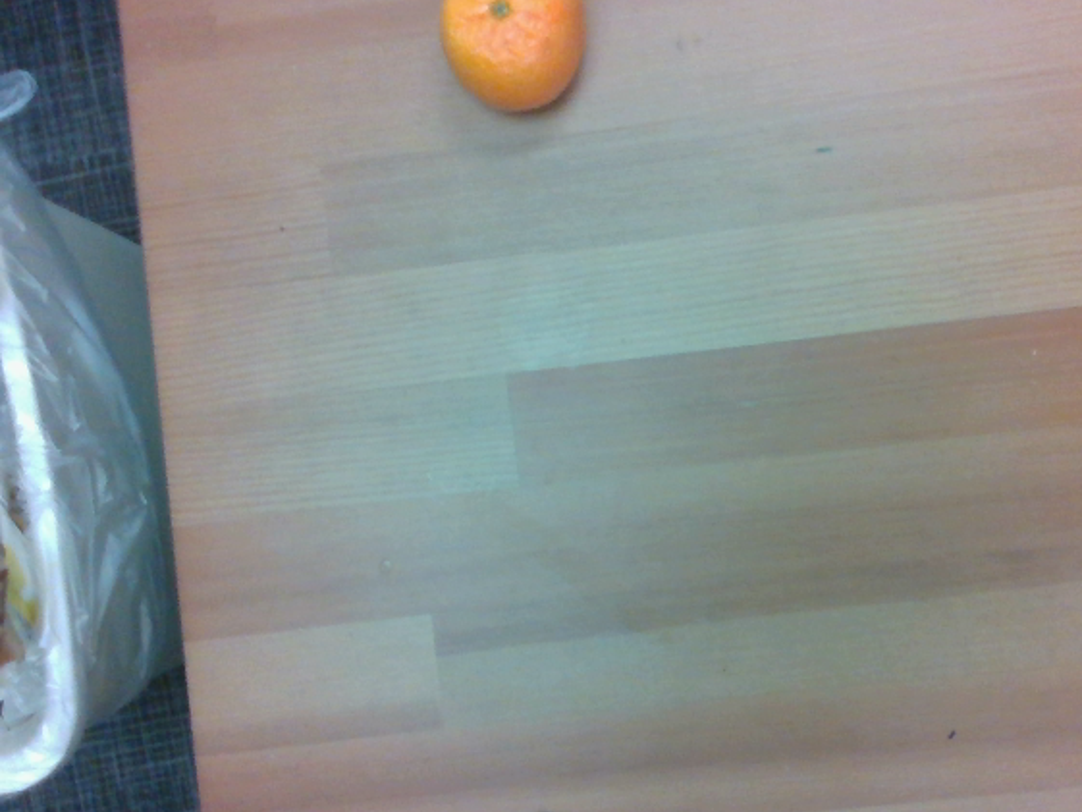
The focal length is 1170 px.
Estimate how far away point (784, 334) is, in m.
0.45
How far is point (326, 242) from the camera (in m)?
0.45
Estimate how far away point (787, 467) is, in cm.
44.5
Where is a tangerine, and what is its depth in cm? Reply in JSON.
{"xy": [512, 18], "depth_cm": 41.8}
